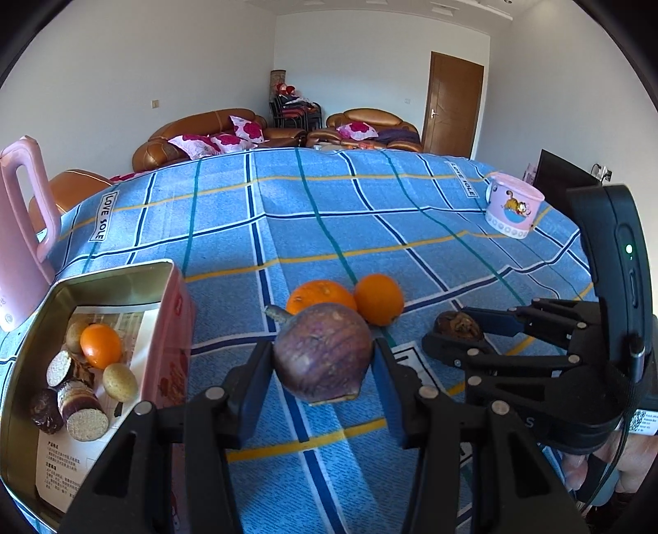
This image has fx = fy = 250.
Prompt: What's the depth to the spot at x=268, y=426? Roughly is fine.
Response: 0.12 m

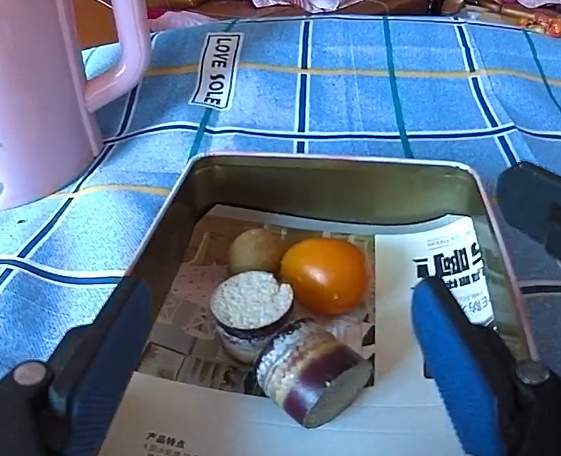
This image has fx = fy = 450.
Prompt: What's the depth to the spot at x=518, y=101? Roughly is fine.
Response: 0.34 m

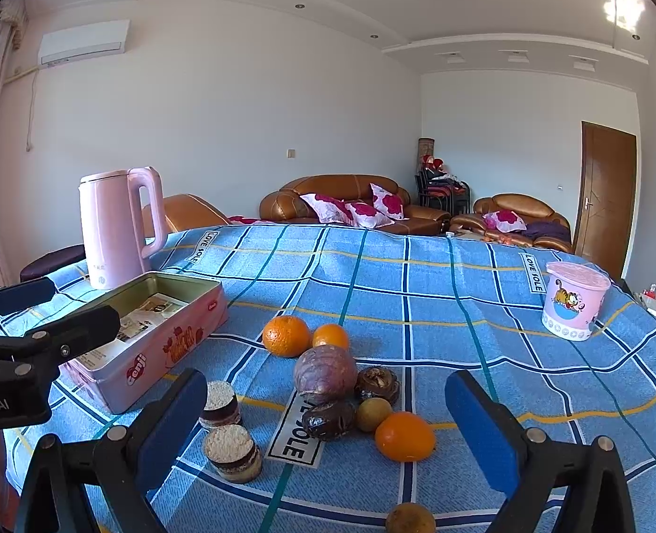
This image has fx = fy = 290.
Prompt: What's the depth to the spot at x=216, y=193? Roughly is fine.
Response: 2.40 m

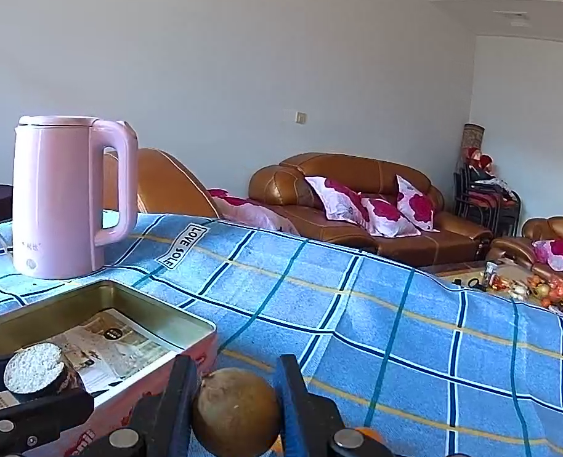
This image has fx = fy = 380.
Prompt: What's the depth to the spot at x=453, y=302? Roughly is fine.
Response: 0.43 m

